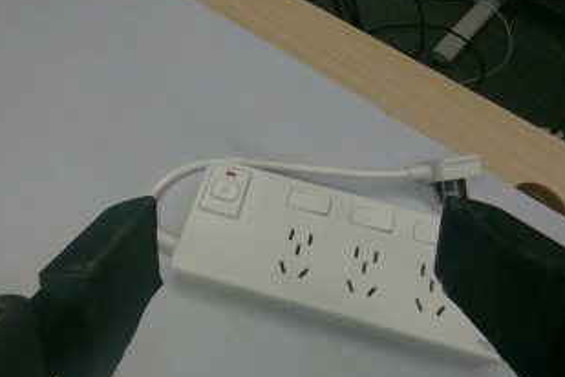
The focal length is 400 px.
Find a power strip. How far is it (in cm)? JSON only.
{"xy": [322, 251], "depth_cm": 25.9}
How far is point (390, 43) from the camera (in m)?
1.271
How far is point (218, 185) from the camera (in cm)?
27.5
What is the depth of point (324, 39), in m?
0.411
